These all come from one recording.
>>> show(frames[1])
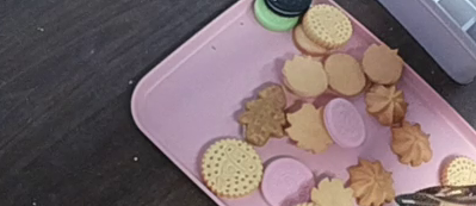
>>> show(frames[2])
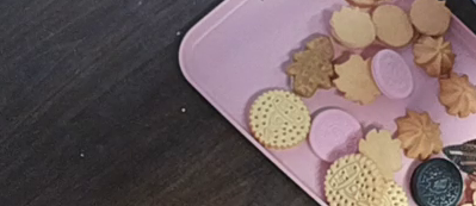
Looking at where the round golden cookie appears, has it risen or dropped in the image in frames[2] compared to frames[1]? risen
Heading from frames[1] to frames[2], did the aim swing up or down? down
